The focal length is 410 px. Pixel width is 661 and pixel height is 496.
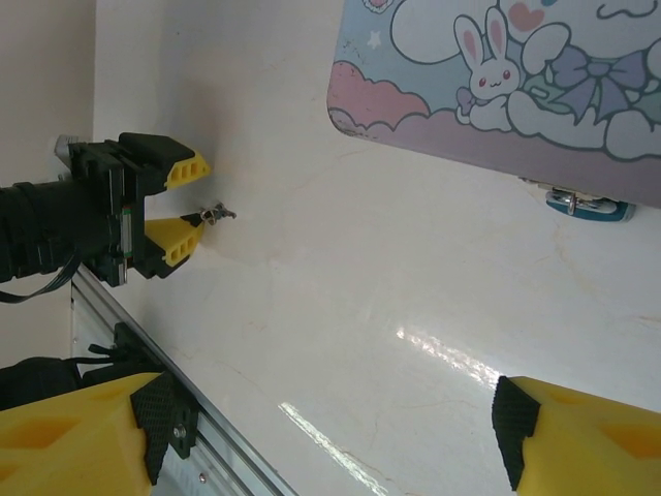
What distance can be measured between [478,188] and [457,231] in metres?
0.023

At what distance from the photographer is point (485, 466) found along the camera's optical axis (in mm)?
200

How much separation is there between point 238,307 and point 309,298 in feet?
0.291

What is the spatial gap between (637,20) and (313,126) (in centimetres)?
19.3

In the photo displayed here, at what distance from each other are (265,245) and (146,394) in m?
0.229

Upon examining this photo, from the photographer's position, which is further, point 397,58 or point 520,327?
point 520,327

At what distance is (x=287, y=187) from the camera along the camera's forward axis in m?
0.285

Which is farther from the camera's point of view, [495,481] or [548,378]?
[495,481]

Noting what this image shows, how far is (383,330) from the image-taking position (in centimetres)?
23.7

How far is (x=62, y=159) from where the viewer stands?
0.989 ft

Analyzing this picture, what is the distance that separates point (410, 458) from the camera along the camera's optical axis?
0.757 ft

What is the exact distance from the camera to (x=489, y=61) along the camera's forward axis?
11.3 centimetres

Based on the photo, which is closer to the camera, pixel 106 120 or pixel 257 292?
pixel 257 292

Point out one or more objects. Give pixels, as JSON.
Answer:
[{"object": "padlock", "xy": [589, 207]}]

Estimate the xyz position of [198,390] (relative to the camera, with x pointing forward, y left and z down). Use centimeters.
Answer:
(39.7, 12.7, 14.0)

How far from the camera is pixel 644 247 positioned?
151 mm

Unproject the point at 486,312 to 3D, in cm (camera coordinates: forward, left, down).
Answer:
(19.4, -7.6, 3.1)

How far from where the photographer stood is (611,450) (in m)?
0.061
